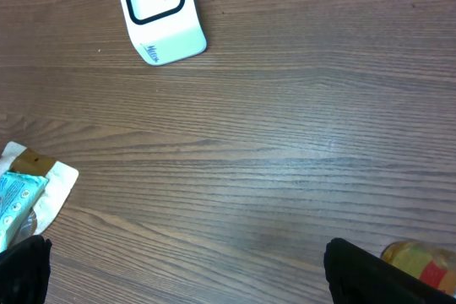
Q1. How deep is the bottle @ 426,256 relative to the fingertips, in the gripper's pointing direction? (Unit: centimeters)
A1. 11.1 cm

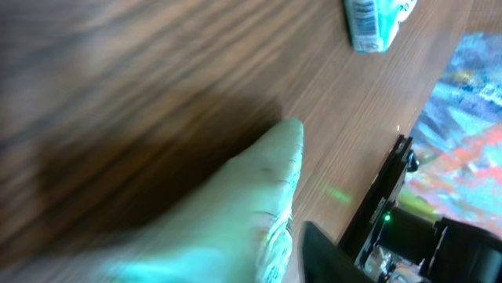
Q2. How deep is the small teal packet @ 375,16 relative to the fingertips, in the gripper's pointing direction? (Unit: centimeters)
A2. 9.7 cm

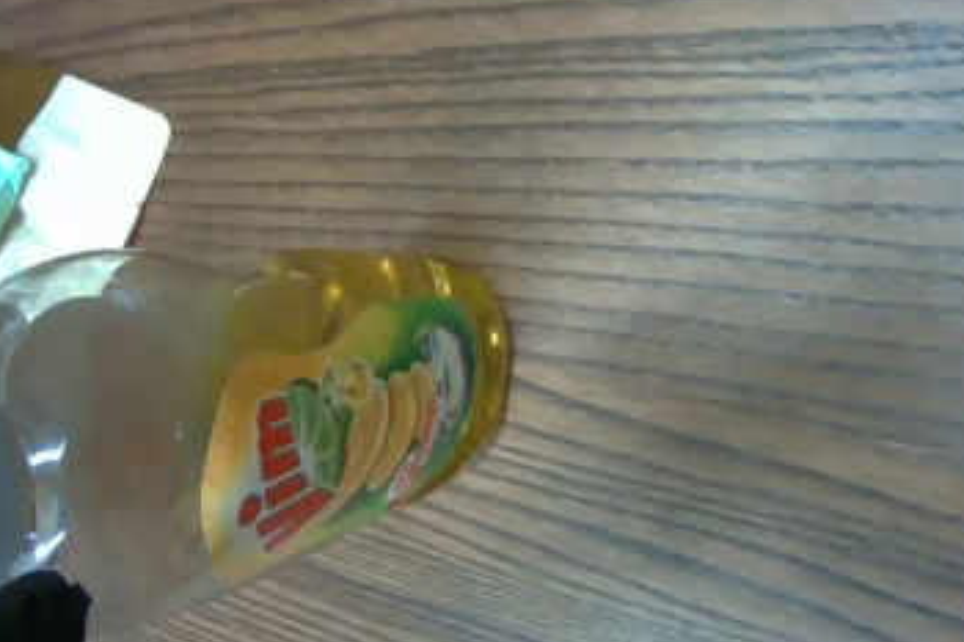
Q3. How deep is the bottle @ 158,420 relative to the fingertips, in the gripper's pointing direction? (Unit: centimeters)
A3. 3.6 cm

